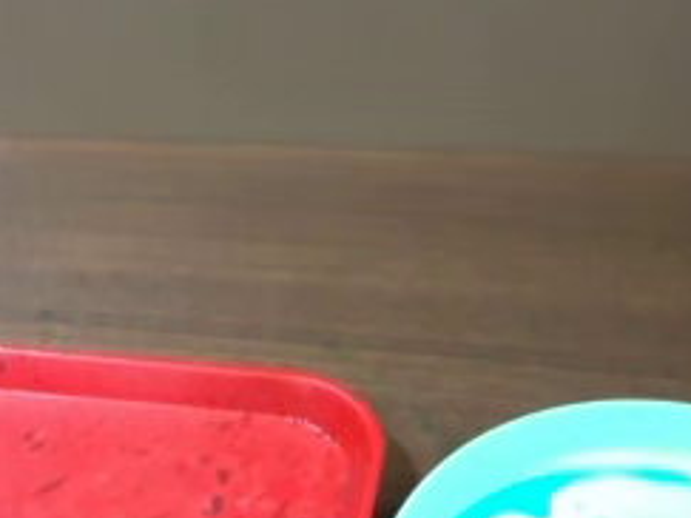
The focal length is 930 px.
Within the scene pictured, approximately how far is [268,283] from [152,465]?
14.5 cm

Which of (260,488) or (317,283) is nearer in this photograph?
(260,488)

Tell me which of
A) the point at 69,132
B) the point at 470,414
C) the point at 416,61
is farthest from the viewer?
the point at 69,132

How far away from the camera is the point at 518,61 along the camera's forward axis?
592 millimetres

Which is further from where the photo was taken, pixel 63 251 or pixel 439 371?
pixel 63 251

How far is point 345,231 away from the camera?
536 mm

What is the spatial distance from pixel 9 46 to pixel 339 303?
33.8 cm

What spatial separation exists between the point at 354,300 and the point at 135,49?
0.891 ft

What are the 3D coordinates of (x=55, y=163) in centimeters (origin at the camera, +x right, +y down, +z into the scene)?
(-20.1, -6.7, 63.7)

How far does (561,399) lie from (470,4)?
0.933ft

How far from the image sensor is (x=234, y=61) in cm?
62.2

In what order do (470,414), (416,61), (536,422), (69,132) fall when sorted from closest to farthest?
(536,422) < (470,414) < (416,61) < (69,132)

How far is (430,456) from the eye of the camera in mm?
373

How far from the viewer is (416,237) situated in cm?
53.0

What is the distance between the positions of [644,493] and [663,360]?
10.4 cm

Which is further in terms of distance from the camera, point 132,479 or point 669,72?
point 669,72

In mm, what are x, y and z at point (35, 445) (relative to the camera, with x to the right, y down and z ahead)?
(-126, 75, 382)

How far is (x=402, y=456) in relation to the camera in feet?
1.23

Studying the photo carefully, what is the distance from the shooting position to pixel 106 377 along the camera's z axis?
40.5cm

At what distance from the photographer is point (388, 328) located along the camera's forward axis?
451 mm

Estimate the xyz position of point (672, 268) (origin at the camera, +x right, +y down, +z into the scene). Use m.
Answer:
(0.172, 0.005, 0.488)

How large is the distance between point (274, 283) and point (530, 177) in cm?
19.5

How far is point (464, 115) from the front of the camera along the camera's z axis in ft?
2.02
